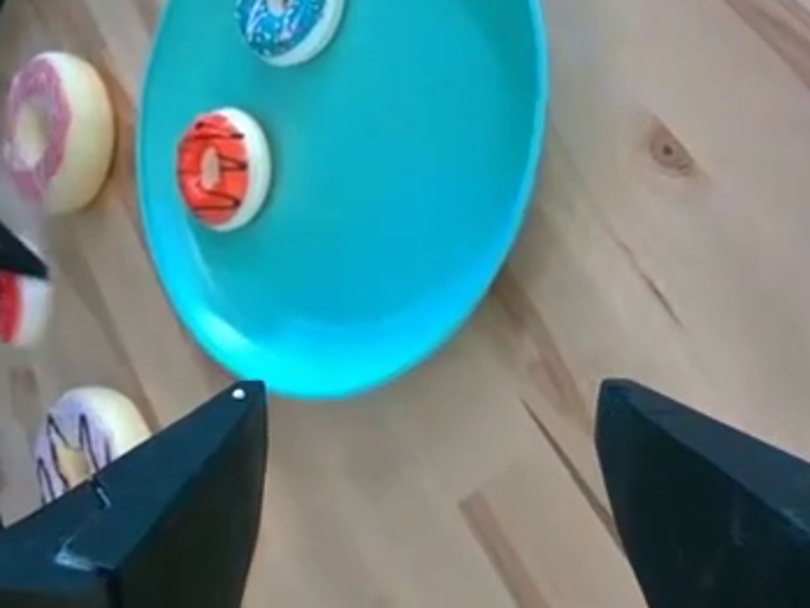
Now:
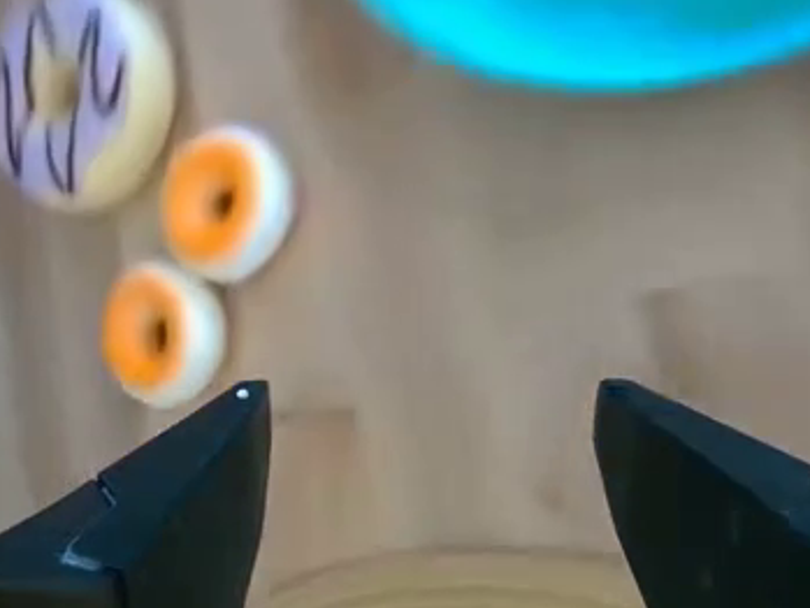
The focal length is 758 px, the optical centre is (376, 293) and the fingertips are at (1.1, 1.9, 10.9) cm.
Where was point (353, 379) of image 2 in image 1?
out of view
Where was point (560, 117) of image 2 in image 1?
[373, 395]
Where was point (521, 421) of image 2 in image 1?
out of view
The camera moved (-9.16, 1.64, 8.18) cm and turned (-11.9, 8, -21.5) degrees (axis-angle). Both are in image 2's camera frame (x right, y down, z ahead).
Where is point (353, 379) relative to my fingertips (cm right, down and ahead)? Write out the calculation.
Same point in image 1: out of view, so can't triangulate
Estimated depth: about 22.8 cm
Right of the camera = (x - centre x) * depth / focal length = (353 - 376) * 22.8 / 758 = -0.7 cm
Down from the camera = (y - centre y) * depth / focal length = (379 - 293) * 22.8 / 758 = 2.6 cm
From the fingertips = (right, down, depth) - fingertips = (-0.7, 2.6, 22.8) - (1.1, 1.9, 10.9) = (-1.8, 0.7, 11.9) cm
Between the fingers? no
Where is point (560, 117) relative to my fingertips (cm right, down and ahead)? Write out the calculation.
Same point in image 1: (373, 395)
Lens distortion: small
With the camera's turn undone = (373, 395) rotated by (11.9, -8, 21.5) degrees = (261, 212)
Shift in x = 261 - 560 = -299 px
Pixels from centre = 261 - 376 = -115 px
Depth = (focal length * move right - pixels from centre * move ahead) / shift = (758 * (-9.16) - (-115) * 8.18) / (-299) = (-6943.28 - (-940.7)) / (-299) = -6002.58 / (-299) = 20.1 cm
Right of the camera = (x - centre x) * depth / focal length = (560 - 376) * 20.1 / 758 = 4.9 cm
Down from the camera = (y - centre y) * depth / focal length = (117 - 293) * 20.1 / 758 = -4.7 cm
From the fingertips = (right, down, depth) - fingertips = (4.9, -4.7, 20.1) - (1.1, 1.9, 10.9) = (3.8, -6.6, 9.2) cm
Between the fingers? no
